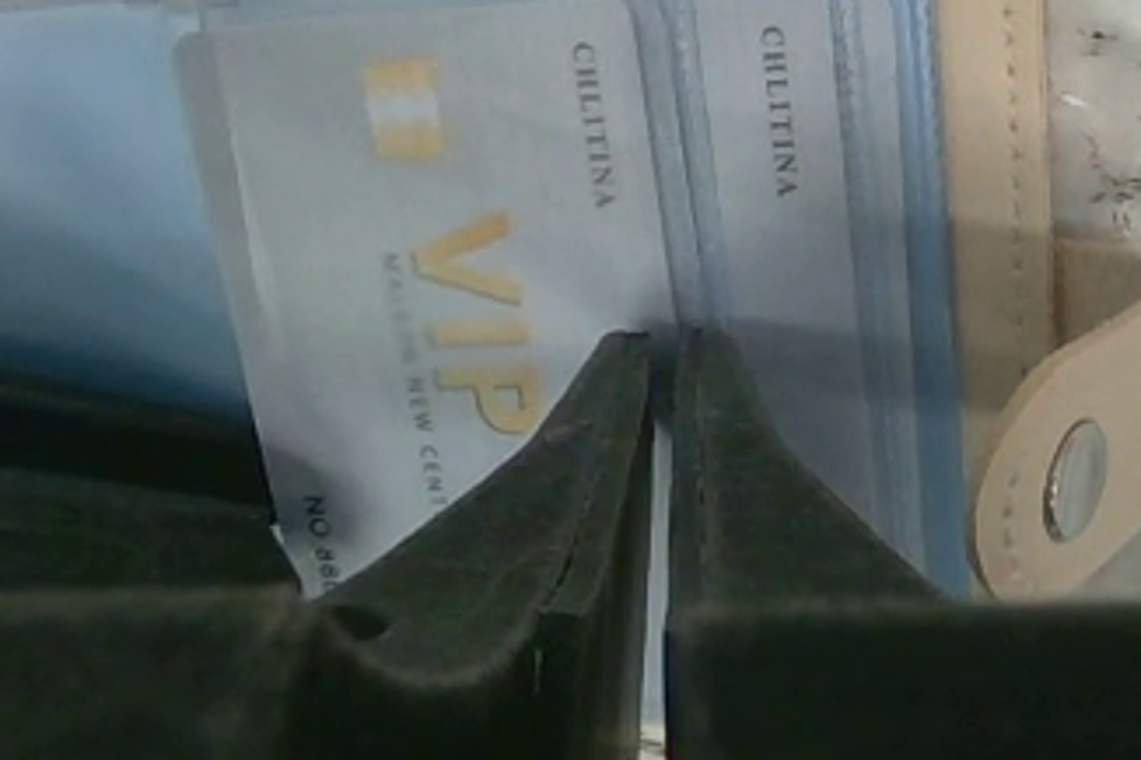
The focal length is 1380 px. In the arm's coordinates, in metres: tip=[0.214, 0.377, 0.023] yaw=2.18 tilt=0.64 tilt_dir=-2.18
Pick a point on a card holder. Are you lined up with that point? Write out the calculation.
Card holder: pixel (1055, 439)
Where the gripper would land if lowered straight down: (699, 328)
Error right in the image ≈ 0.041 m
Error up in the image ≈ 0.001 m
Image right, in the arm's axes = (cos(yaw), sin(yaw)) = (cos(2.18), sin(2.18)) = (-0.572, 0.820)
Image up, in the arm's axes = (-sin(yaw), cos(yaw)) = (-0.820, -0.572)
Move = error right · image right + error up · image up = 0.041 · (-0.572, 0.820) + 0.001 · (-0.820, -0.572) = (-0.024, 0.033) m
Goal = tip + move = (0.214, 0.377) + (-0.024, 0.033) = (0.190, 0.410) m
Distance to move = √((-0.024)² + 0.033²) = 0.041 m
Lined up (within 0.02 m)? 0.041 ≥ 0.02, so no
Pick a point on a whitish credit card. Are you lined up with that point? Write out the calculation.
Whitish credit card: pixel (449, 162)
Where the gripper would land if lowered straight down: (699, 328)
Error right in the image ≈ -0.025 m
Error up in the image ≈ 0.021 m
Image right, in the arm's axes = (cos(yaw), sin(yaw)) = (cos(2.18), sin(2.18)) = (-0.572, 0.820)
Image up, in the arm's axes = (-sin(yaw), cos(yaw)) = (-0.820, -0.572)
Move = error right · image right + error up · image up = -0.025 · (-0.572, 0.820) + 0.021 · (-0.820, -0.572) = (-0.003, -0.033) m
Goal = tip + move = (0.214, 0.377) + (-0.003, -0.033) = (0.211, 0.344) m
Distance to move = √((-0.003)² + (-0.033)²) = 0.033 m
Lined up (within 0.02 m)? 0.033 ≥ 0.02, so no
